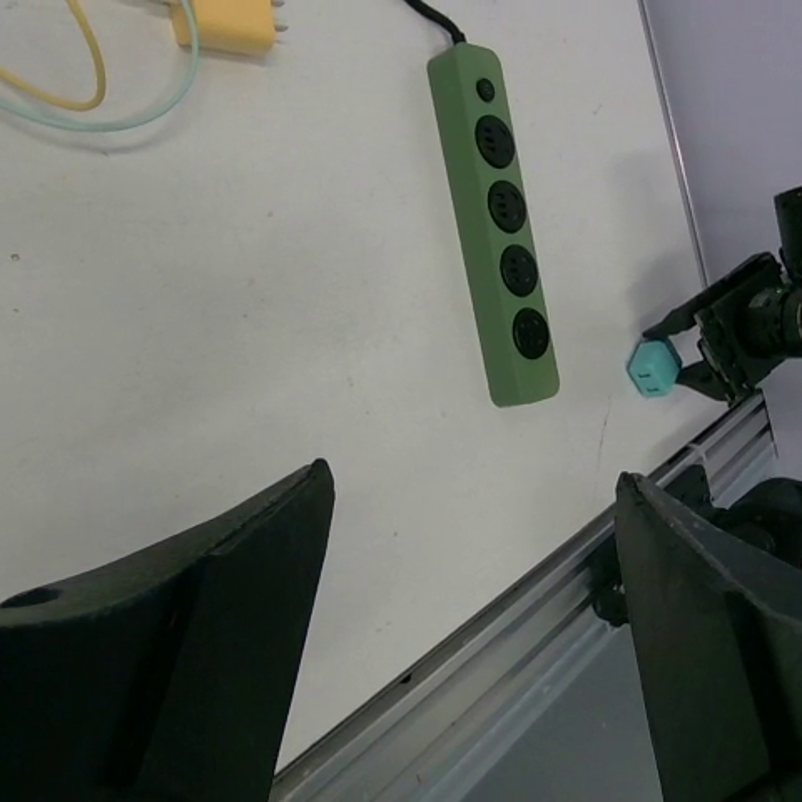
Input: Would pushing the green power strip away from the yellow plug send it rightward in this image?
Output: Yes.
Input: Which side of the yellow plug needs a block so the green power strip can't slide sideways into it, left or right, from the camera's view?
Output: Right.
